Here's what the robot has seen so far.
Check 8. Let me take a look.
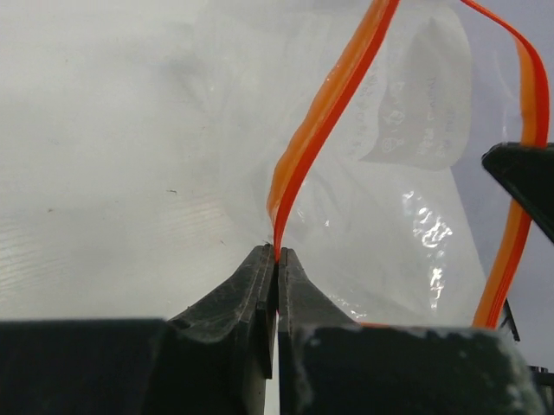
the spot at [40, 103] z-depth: 26.6 cm.
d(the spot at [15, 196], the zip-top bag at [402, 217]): 46.0 cm.
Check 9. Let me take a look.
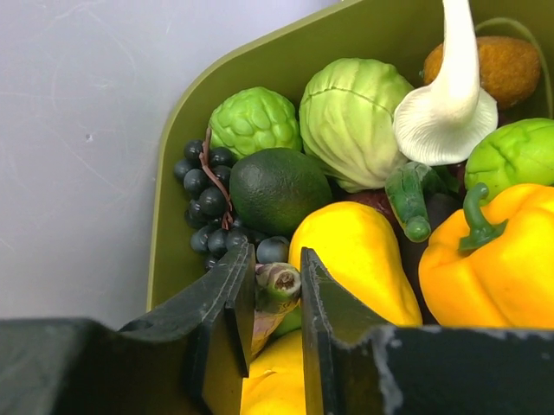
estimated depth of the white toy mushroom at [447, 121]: 21.3 cm.
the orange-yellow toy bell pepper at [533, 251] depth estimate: 13.3 cm.
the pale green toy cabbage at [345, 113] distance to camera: 24.1 cm.
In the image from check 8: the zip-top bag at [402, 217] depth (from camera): 54.0 cm.
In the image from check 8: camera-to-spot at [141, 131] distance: 31.1 cm.
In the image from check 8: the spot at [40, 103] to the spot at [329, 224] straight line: 29.1 cm.
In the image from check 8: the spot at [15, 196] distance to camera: 24.2 cm.
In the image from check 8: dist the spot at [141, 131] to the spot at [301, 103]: 21.4 cm.
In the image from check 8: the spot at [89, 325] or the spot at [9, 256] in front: The spot at [89, 325].
